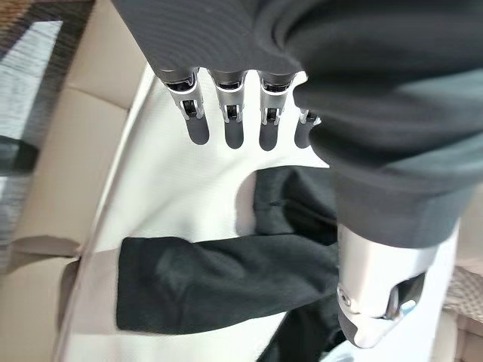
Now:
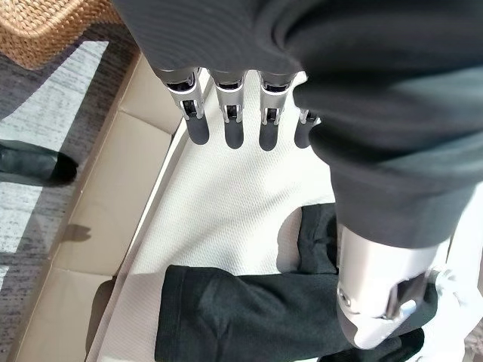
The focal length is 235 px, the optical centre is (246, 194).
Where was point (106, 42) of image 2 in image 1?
[60, 22]
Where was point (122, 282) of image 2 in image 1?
[86, 261]
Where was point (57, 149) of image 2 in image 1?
[17, 137]
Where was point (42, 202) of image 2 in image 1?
[8, 192]
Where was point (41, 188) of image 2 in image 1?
[5, 178]
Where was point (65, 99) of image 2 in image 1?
[20, 84]
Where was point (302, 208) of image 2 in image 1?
[256, 172]
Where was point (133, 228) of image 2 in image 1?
[94, 208]
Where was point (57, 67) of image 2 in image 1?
[9, 51]
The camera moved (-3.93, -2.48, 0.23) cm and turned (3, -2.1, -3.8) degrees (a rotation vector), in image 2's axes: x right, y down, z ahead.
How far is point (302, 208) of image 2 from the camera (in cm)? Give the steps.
In image 1: (256, 172)
Lens distortion: small
Without the rotation = (256, 172) rotated by (-3, 2.1, 3.8) degrees = (266, 185)
Parallax in x = 266 − 302 = -36 px
Pixels from centre = 266 − 246 = 20 px
Depth = (focal length × move right − pixels from centre × move ahead) ÷ parallax = (235 × (-3.93) − 20 × 0.23) ÷ (-36) = (-923.55 − 4.6) ÷ (-36) = -928.15 ÷ (-36) = 25.8 cm
